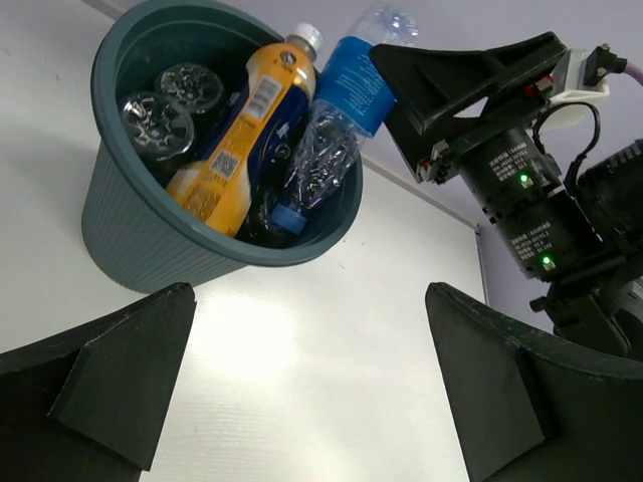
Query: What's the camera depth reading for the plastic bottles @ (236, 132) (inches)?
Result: Approximately 11.9 in.
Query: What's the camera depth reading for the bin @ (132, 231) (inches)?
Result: Approximately 12.2 in.
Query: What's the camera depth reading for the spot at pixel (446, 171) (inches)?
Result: Approximately 12.1 in.
